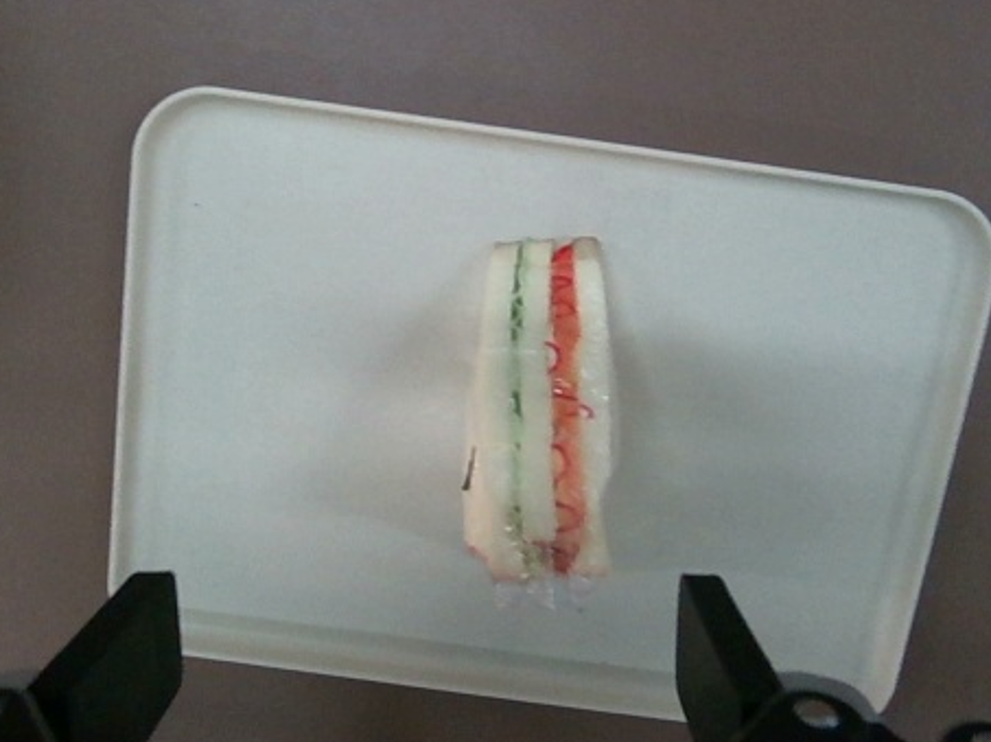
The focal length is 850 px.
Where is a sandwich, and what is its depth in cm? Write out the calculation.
Position in the image: (541, 423)
Endpoints: (537, 241), (537, 581)
Span in the image = 581 - 241 = 340 px
Actual span ≈ 14.3 cm
Depth = focal length × actual span / span in the image = 850 × 14.3 / 340 = 35.8 cm
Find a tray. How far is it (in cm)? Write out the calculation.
Position in the image: (296, 346)
Endpoints: (121, 361), (949, 476)
Span in the image = √((949 - 121)² + (476 - 361)²) = 836 px
Actual span ≈ 38.7 cm
Depth = focal length × actual span / span in the image = 850 × 38.7 / 836 = 39.3 cm
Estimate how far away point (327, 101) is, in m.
0.37
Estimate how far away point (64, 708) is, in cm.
11.3
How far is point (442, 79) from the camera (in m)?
0.37
